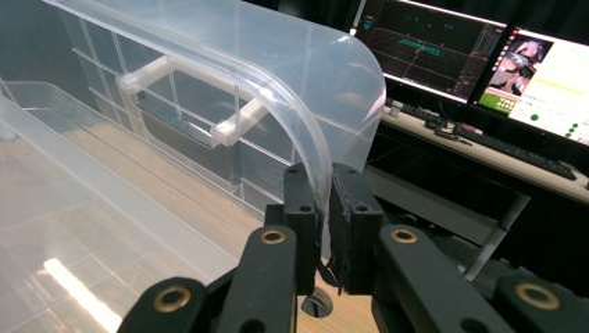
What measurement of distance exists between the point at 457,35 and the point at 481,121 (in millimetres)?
412

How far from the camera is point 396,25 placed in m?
1.441

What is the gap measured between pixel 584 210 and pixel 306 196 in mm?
1212

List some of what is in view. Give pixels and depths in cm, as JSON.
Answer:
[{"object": "desk", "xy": [503, 161], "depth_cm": 102.9}]

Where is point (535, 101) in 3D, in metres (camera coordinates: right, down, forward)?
(1.029, -0.275, 1.275)

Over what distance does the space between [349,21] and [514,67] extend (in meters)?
0.781

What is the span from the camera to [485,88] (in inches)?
52.99

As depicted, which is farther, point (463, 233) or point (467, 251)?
point (467, 251)

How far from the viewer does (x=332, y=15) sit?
64.24 inches

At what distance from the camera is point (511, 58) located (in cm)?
127.3

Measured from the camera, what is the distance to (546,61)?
4.019 feet

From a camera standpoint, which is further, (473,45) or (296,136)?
(473,45)

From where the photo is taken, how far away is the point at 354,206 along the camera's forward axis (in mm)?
81

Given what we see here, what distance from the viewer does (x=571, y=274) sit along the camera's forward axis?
66.36 inches

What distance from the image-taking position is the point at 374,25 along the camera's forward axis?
4.871 ft

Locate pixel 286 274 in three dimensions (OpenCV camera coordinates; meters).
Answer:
(-0.001, 0.021, 0.060)

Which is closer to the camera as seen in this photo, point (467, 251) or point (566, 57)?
point (566, 57)

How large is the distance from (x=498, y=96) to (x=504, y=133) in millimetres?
186
